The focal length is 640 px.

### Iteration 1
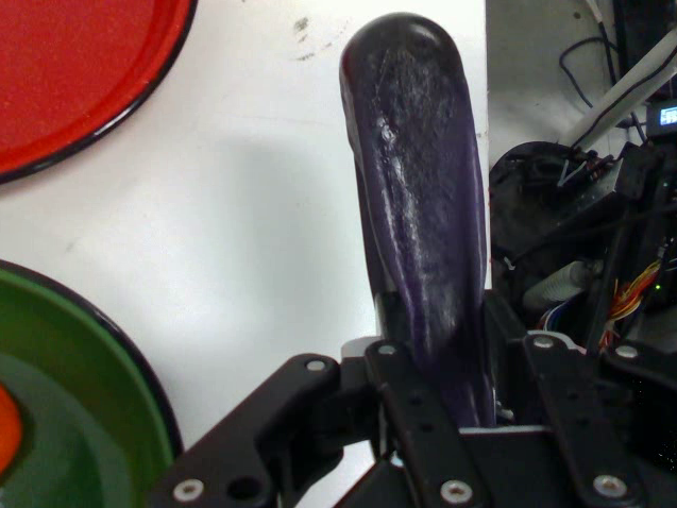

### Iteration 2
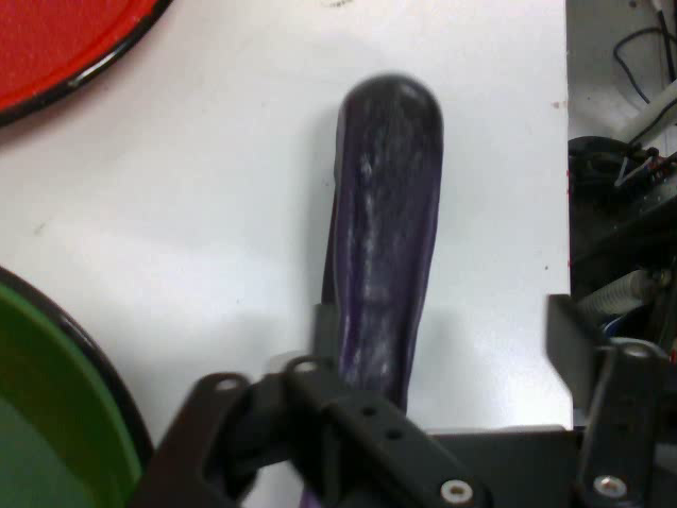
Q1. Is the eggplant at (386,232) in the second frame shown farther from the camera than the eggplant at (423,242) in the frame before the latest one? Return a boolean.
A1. True

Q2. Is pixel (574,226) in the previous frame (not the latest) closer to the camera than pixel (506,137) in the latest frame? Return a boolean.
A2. False

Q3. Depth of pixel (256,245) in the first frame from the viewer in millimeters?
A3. 329

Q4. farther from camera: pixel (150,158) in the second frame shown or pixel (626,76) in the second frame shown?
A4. pixel (626,76) in the second frame shown

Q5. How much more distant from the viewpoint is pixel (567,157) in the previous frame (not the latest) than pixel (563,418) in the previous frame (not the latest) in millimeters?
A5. 684

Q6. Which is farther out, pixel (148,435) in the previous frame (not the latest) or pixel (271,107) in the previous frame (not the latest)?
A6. pixel (271,107) in the previous frame (not the latest)

